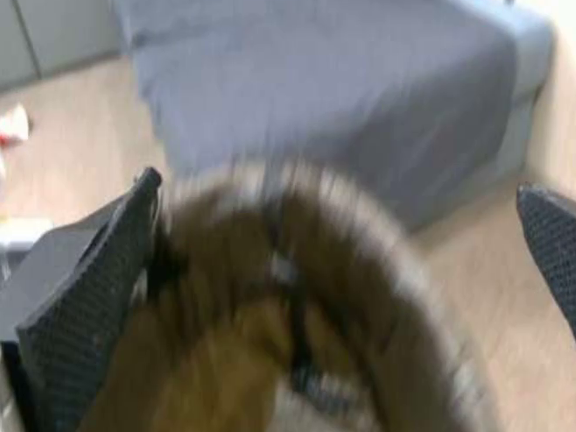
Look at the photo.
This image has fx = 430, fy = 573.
In camera coordinates, point (375, 156) has a depth of 73 cm.
From where the picture was taken, the red-and-white wrapper at (13, 124) is about 153 cm away.
The distance between the lens and point (415, 12) is 93 cm.
The estimated depth of point (94, 313) from the camera is 9 cm.
Of point (70, 66) and point (478, 260), the shallower in depth is point (478, 260).
The estimated distance from the red-and-white wrapper at (13, 124) to point (94, 313) is 173 cm.
The distance from point (70, 66) to point (478, 260) is 163 cm.
